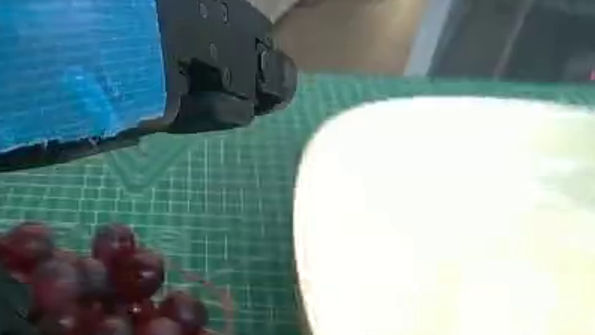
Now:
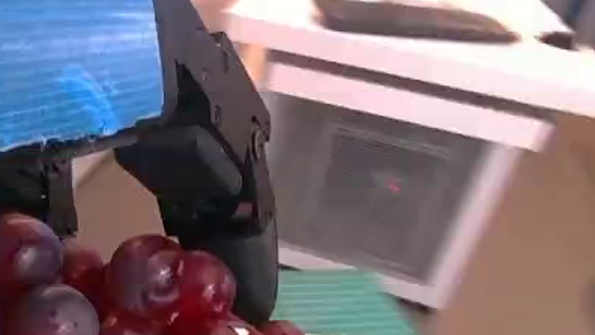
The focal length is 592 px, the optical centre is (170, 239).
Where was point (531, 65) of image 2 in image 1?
out of view
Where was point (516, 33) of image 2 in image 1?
out of view
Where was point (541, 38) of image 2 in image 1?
out of view
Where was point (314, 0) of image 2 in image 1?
out of view
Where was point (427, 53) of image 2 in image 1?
out of view
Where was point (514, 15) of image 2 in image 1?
out of view
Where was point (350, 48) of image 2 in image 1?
out of view
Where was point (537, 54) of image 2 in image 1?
out of view
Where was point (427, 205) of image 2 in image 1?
out of view
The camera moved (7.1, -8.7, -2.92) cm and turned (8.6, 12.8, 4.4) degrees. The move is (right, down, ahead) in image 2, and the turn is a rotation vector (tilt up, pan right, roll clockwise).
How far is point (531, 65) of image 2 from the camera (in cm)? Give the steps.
In image 1: out of view, so can't triangulate
Depth by eye ≈ 113.2 cm
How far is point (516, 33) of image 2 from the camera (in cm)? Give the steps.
In image 1: out of view, so can't triangulate
Depth by eye ≈ 125.4 cm
